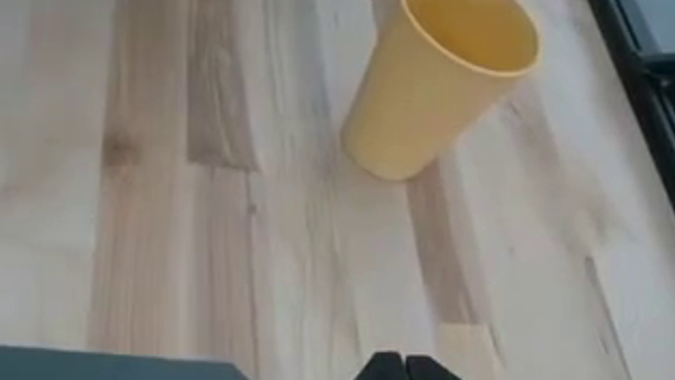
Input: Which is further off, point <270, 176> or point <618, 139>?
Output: point <618, 139>
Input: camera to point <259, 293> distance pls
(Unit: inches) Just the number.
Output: 13.5
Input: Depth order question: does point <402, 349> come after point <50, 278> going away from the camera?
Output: Yes.
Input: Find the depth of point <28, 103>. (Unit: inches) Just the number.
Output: 14.1
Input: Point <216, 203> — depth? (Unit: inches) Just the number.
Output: 14.4
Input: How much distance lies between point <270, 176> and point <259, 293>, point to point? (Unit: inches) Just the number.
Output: 2.9
